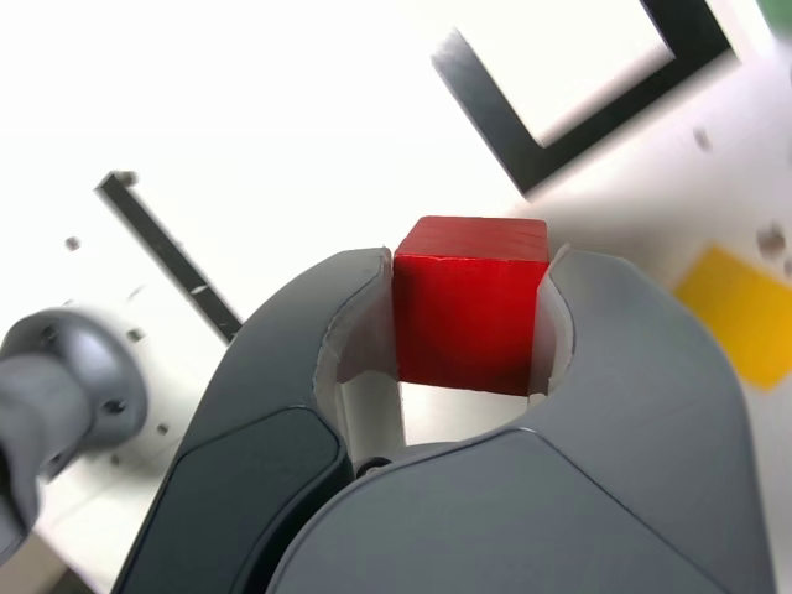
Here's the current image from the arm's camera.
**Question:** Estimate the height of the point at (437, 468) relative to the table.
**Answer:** 7.4 inches

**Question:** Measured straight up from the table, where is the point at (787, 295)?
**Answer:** 0.0 inches

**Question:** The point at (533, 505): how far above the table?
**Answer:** 7.6 inches

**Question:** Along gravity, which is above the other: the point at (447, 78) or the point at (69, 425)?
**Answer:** The point at (69, 425)

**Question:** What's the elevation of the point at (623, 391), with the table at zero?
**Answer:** 6.8 inches

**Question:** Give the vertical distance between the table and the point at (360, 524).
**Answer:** 7.8 inches

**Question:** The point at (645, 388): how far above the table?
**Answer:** 6.8 inches

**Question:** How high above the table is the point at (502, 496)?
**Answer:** 7.5 inches

